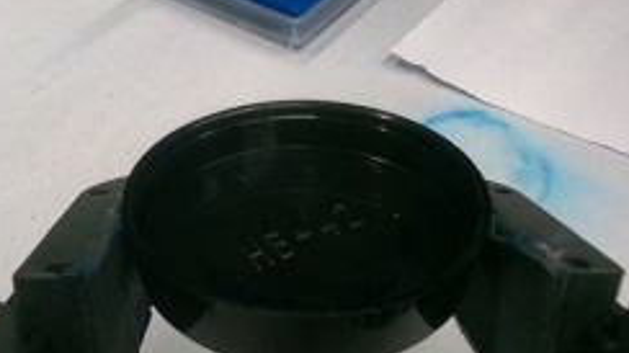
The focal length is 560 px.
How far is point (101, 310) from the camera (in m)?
0.078
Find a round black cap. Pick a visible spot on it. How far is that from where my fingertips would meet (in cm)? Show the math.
Where the fingertips would meet: at (293, 231), depth ≈ 10.8 cm
Round black cap: at (308, 235), depth ≈ 9.6 cm
Forward = object depth - fingertip depth = 9.6 - 10.8 = -1.2 cm
Right of the fingertips ≈ 0.2 cm
Down from the fingertips ≈ 0.1 cm
Distance = √(forward² + right² + down²) = √((-1.2)² + 0.2² + 0.1²) = 1.2 cm
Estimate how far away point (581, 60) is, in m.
0.206
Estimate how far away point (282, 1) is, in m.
0.216
